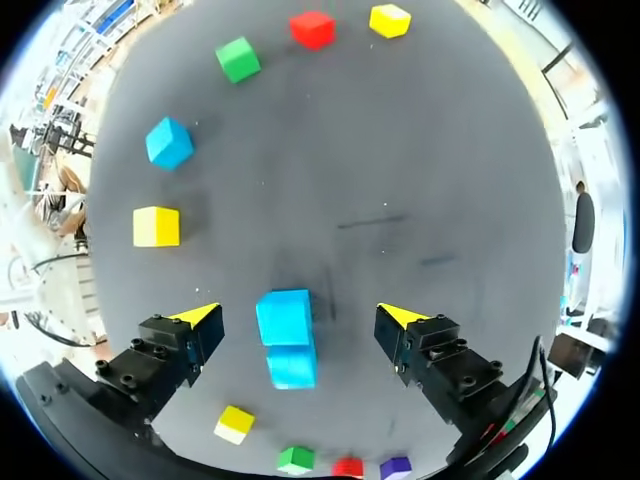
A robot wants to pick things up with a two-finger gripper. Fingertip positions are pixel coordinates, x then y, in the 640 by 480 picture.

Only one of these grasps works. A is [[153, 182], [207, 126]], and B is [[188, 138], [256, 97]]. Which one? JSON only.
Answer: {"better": "A", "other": "finger_hits_object"}

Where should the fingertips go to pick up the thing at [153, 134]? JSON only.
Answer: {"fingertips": [[151, 170], [204, 126]]}

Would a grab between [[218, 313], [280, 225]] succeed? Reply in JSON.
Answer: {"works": false, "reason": "misses"}

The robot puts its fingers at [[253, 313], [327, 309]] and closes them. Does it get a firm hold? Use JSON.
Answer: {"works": true}

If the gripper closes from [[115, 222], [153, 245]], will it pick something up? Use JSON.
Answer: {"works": false, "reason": "finger_hits_object"}

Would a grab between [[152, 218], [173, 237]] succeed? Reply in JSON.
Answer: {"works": false, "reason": "too_narrow"}

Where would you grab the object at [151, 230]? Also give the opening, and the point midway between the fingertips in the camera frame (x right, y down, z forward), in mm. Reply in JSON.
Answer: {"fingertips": [[140, 206], [193, 253]], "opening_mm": 84, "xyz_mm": [-125, -4, 155]}

